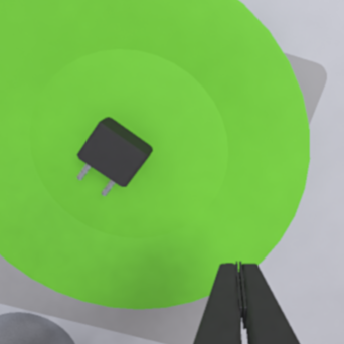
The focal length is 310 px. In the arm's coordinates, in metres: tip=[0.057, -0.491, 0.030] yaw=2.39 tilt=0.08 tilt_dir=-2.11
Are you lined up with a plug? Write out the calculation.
Plug: pixel (114, 153)
Where the gripper would land: (230, 179)
Offset right in the image ≈ -0.073 m
Offset up in the image ≈ 0.024 m
Image right, in the arm's axes = (cos(yaw), sin(yaw)) = (cos(2.39), sin(2.39)) = (-0.731, 0.683)
Image up, in the arm's axes = (-sin(yaw), cos(yaw)) = (-0.683, -0.731)
Move = offset right × image right + offset up × image up = -0.073 × (-0.731, 0.683) + 0.024 × (-0.683, -0.731) = (0.037, -0.067) m
Target = tip + move = (0.057, -0.491) + (0.037, -0.067) = (0.094, -0.558) m
Distance to move = √(0.037² + (-0.067)²) = 0.077 m
Lined up (within 0.02 m)? 0.077 ≥ 0.02, so no
